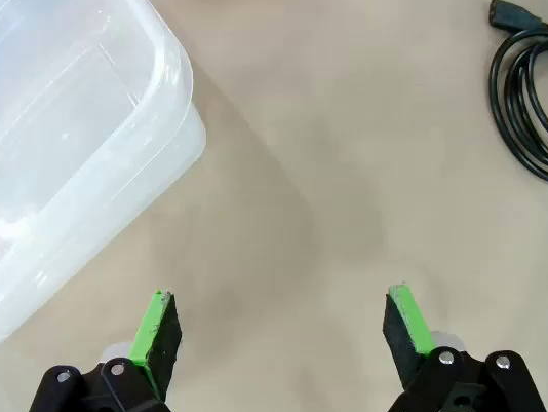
Q: Could you estimate how far pixel (128, 281) is from the camera? (in centimeters) Answer in a sentence.
A: In this image, the depth of pixel (128, 281) is roughly 25.6 centimetres.
Q: Tell me how far into the scene pixel (415, 35) sits, measured from the camera. (in centimeters) Answer in a sentence.
A: The distance from the camera to pixel (415, 35) comes out to 24.5 centimetres.
Q: For this image, determine the depth of pixel (195, 381). (in centimeters) Answer in a sentence.
A: The distance from the camera to pixel (195, 381) comes out to 24.3 centimetres.
Q: Judging by depth only, is pixel (444, 343) nearer to the viewer than pixel (389, 104)? Write 1 for yes and 0 for no.
A: 1
Q: What's the range from the camera to pixel (336, 11)? (in centimeters) Tell me briefly.
A: The depth at pixel (336, 11) is 25.5 centimetres.
Q: Quick check: how far is pixel (195, 381) from pixel (389, 104)? (in centimeters) Tell me briefly.
A: The straight-line distance between pixel (195, 381) and pixel (389, 104) is 23.9 centimetres.
Q: How far do you reckon pixel (488, 78) is from pixel (415, 35)? (in centimeters) Answer in a sentence.
A: The actual distance between pixel (488, 78) and pixel (415, 35) is close to 6.5 centimetres.
